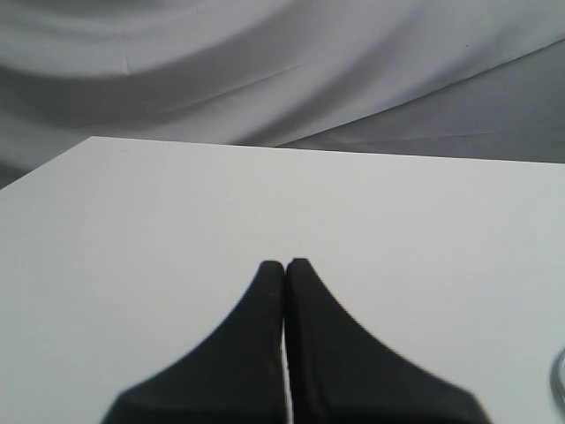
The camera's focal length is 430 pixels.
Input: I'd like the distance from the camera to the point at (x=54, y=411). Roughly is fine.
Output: about 32 cm
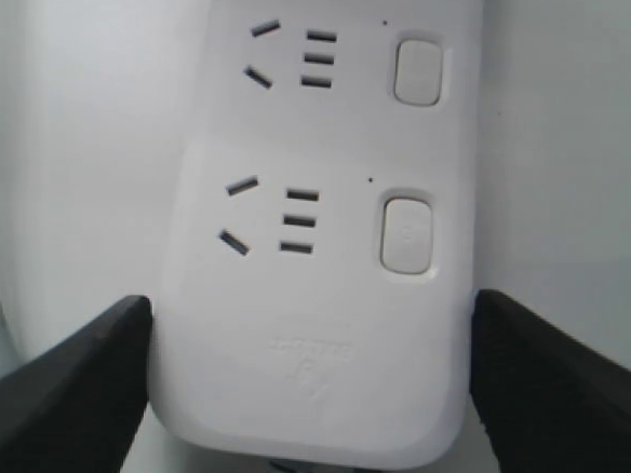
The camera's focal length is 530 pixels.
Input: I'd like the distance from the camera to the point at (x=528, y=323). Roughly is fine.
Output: about 10 cm
